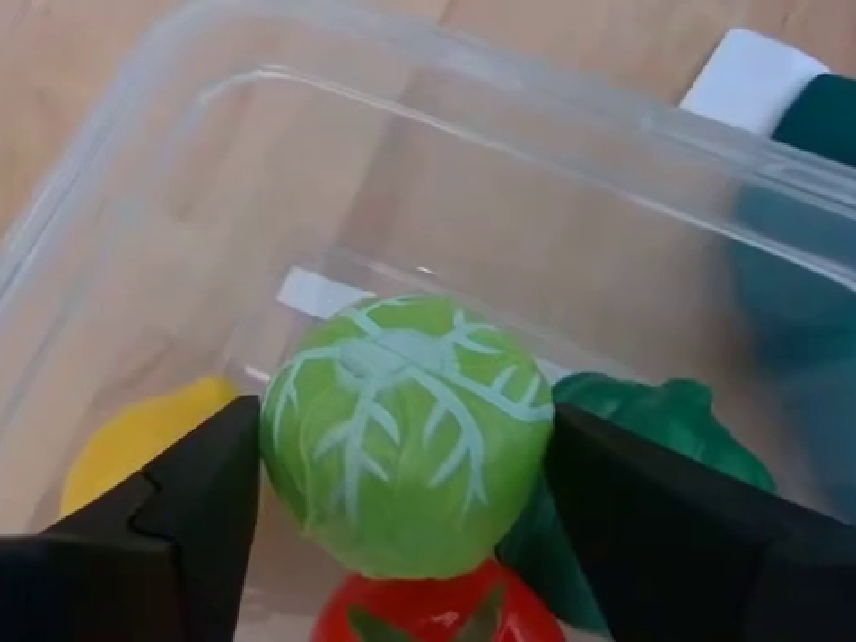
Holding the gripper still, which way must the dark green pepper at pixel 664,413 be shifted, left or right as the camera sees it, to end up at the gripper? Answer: left
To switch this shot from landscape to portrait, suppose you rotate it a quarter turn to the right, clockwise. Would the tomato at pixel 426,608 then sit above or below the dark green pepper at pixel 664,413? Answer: above
